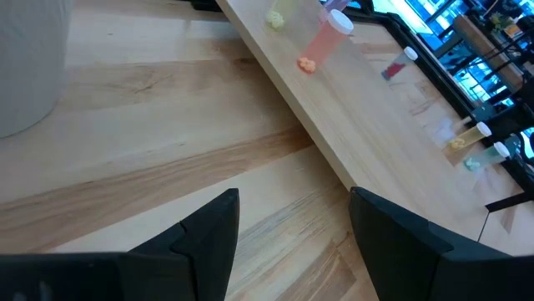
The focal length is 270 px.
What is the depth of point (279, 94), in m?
0.326
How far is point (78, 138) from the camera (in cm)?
18.8
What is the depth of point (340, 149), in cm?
25.2
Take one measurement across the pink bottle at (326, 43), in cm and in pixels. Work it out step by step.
Real size ≈ 2.3 cm
Edge pixels: (315, 37), (334, 49)
Apparent size = √((334 − 315)² + (49 − 37)²) = 22 px
